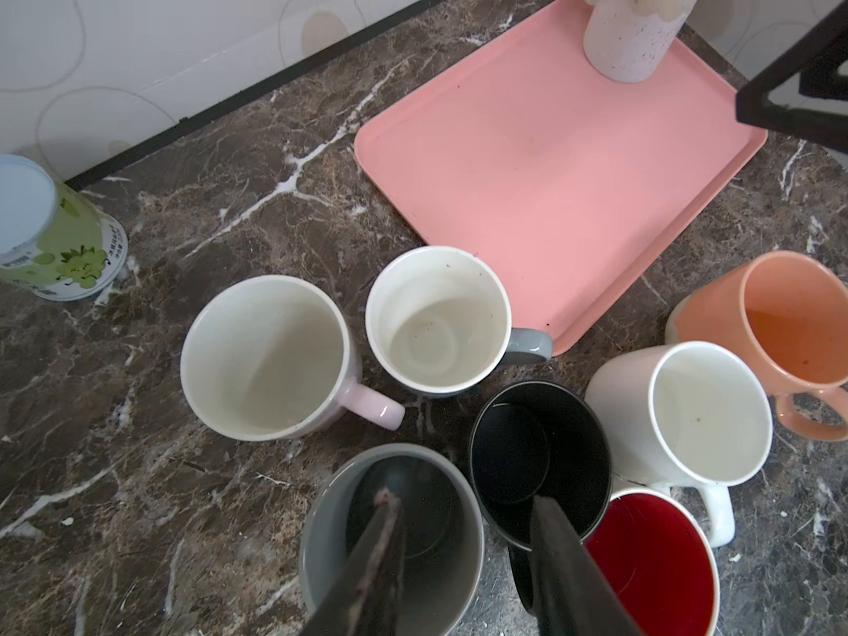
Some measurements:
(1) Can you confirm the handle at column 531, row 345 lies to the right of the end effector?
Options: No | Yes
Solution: Yes
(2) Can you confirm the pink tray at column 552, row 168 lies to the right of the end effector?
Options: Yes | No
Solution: Yes
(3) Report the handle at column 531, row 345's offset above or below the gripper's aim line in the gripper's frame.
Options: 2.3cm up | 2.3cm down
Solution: 2.3cm down
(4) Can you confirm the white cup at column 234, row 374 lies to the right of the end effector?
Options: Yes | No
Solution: No
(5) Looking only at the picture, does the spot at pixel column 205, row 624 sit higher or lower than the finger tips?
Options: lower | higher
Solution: lower
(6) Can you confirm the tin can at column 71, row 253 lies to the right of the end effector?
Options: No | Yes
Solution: No
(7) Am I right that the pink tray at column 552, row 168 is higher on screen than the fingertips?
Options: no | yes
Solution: yes
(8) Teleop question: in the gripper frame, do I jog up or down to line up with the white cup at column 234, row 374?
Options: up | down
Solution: down
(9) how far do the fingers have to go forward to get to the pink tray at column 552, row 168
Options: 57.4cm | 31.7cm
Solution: 31.7cm
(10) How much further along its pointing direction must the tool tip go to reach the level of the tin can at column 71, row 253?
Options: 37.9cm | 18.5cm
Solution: 18.5cm
